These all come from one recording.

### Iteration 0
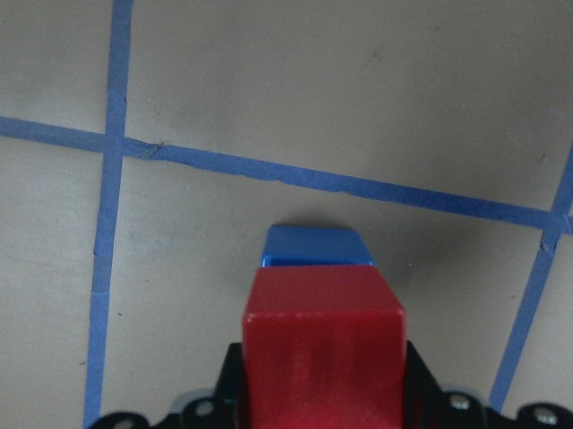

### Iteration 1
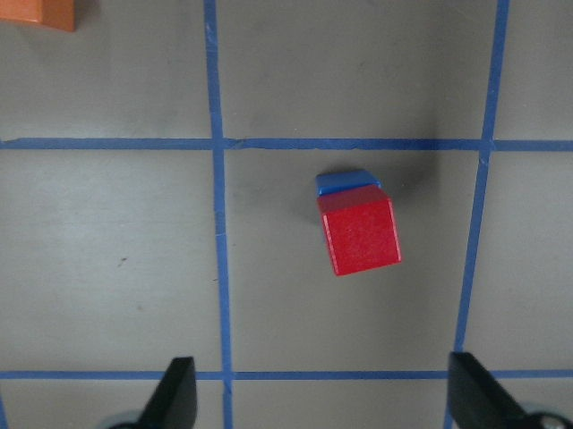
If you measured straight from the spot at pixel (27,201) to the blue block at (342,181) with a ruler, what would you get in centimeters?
28.5 centimetres.
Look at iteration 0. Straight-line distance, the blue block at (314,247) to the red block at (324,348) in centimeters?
6.6 centimetres.
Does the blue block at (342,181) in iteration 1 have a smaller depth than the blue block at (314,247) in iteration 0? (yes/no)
No.
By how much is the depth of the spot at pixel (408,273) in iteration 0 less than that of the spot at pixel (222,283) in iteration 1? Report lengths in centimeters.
17.5 centimetres.
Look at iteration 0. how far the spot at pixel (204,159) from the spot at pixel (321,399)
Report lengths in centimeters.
13.3 centimetres.
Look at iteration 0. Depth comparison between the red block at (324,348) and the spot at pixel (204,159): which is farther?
The spot at pixel (204,159).
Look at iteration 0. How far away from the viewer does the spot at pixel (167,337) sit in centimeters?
24.1 centimetres.
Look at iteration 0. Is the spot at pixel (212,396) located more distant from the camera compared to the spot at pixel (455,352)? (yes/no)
No.
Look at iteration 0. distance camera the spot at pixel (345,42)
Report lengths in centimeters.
20.1 centimetres.
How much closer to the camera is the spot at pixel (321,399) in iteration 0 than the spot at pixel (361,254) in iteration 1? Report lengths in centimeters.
16.5 centimetres.
